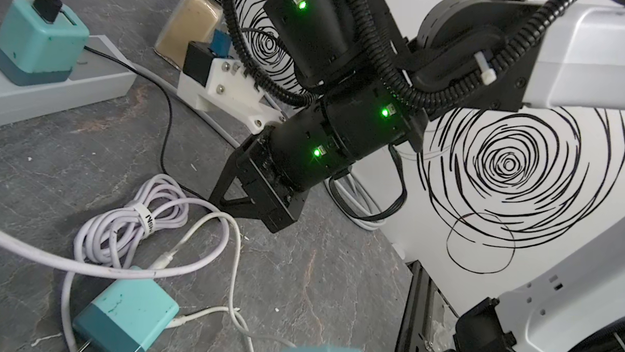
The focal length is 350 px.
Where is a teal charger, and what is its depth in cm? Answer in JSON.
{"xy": [37, 50], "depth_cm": 21.8}
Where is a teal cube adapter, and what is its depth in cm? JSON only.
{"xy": [123, 321], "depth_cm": 20.5}
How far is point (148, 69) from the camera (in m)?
0.38
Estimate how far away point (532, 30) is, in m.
0.20
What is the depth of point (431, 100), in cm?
21.9
